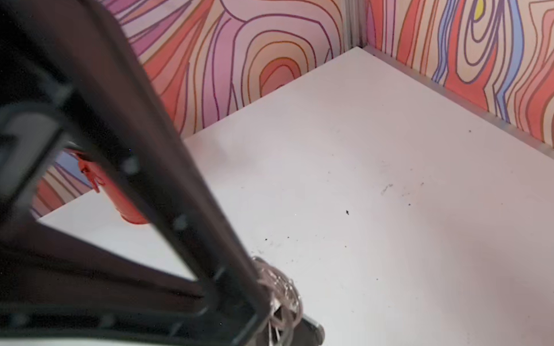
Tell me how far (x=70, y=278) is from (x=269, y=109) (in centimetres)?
61.9

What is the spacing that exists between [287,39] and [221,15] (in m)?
0.140

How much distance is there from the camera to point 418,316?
1.311 ft

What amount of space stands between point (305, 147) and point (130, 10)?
0.316 meters

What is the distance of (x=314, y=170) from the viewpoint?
1.895ft

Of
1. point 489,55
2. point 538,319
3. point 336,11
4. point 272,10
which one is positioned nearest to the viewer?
point 538,319

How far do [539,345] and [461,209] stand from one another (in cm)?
17.3

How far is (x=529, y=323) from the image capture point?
14.43 inches

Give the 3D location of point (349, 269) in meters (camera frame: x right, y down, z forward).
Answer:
(0.088, 0.108, 0.455)

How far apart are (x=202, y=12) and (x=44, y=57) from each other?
24.73 inches

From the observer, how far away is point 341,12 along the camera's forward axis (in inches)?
30.89

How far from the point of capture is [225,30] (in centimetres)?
68.7

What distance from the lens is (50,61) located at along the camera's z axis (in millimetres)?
71

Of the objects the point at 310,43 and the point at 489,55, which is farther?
the point at 310,43

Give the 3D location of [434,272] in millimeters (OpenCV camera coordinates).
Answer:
(184, 109, 427)

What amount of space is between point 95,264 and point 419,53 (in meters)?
0.712

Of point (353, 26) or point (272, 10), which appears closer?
point (272, 10)

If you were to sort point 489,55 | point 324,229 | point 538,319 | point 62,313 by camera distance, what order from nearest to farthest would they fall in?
point 62,313 < point 538,319 < point 324,229 < point 489,55

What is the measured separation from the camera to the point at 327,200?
53.4 centimetres

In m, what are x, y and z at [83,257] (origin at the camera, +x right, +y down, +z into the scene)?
(-0.045, 0.019, 0.099)

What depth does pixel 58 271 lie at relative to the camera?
0.094m

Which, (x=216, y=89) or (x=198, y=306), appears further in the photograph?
(x=216, y=89)

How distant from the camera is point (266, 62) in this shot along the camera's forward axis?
2.479ft
